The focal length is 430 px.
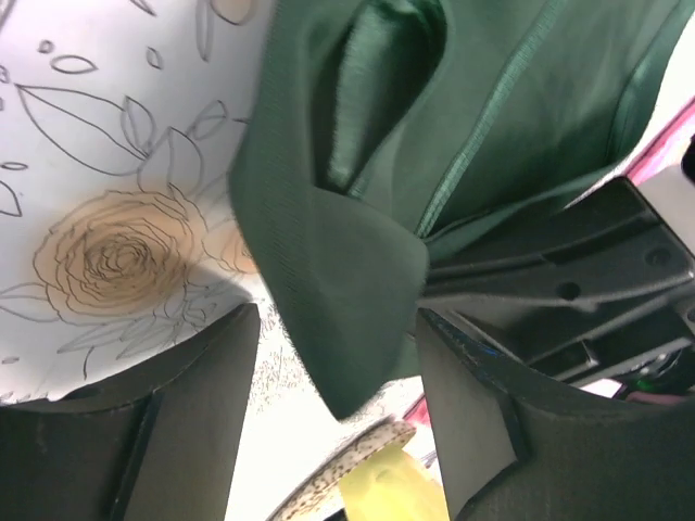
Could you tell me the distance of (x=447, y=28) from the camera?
0.115 metres

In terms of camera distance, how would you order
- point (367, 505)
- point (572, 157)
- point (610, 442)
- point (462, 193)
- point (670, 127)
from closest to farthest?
1. point (610, 442)
2. point (462, 193)
3. point (572, 157)
4. point (367, 505)
5. point (670, 127)

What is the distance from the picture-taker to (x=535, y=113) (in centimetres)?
17.6

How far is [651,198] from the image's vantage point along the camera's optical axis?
18.3 centimetres

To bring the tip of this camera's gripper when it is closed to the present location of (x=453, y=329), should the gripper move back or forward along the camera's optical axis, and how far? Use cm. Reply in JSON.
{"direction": "back", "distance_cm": 3.0}

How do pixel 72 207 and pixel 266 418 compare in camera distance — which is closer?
pixel 72 207

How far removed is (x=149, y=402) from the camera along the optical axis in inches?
2.76

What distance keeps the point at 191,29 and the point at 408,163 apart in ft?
0.285

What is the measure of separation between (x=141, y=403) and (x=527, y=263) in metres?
0.156

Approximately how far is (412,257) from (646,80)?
14.9 cm

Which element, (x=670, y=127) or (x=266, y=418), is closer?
(x=266, y=418)

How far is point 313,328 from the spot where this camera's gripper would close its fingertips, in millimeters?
33

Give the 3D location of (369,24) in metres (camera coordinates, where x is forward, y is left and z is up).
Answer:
(0.105, -0.008, 0.059)

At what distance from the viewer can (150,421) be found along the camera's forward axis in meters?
0.068

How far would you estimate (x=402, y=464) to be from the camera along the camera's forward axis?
0.353 metres

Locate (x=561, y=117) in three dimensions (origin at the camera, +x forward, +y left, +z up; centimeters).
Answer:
(18.6, -9.8, 6.5)

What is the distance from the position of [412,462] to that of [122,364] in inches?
11.74

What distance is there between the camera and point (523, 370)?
8.9 centimetres

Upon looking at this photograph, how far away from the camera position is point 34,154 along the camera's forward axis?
79 millimetres

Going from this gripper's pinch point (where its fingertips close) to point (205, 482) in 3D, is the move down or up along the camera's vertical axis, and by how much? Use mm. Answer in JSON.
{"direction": "down", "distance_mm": 31}

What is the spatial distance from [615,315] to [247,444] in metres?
0.183

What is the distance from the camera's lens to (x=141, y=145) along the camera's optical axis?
0.091 metres

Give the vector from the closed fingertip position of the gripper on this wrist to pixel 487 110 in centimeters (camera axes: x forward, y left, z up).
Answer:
(0.7, -5.6, 7.5)

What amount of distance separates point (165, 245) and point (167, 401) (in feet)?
0.159

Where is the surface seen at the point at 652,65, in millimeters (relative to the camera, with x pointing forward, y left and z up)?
(187, -139, 88)

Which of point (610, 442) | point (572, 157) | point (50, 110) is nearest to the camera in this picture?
point (610, 442)

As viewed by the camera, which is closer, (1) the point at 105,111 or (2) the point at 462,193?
(1) the point at 105,111
